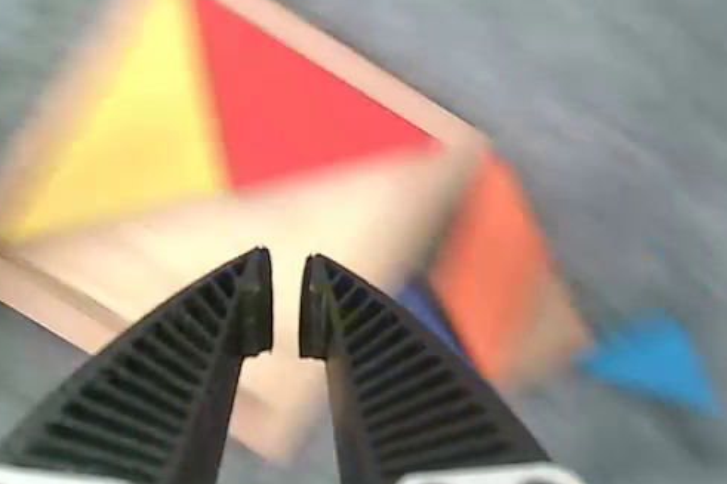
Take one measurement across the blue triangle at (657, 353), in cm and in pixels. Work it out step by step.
True size: about 2.7 cm
Edge pixels: (645, 394), (669, 317)
Apparent size = sqrt((669 - 645)^2 + (394 - 317)^2) = 81 px
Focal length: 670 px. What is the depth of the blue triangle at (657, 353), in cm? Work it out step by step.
Distance from the camera = focal length * true size / apparent size = 670 * 2.7 / 81 = 22.3 cm
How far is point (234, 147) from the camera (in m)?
0.212
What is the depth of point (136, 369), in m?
0.094
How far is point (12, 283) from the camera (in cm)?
20.8
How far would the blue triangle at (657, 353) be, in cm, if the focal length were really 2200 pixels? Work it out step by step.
Distance from the camera = focal length * true size / apparent size = 2200 * 2.7 / 81 = 73.3 cm
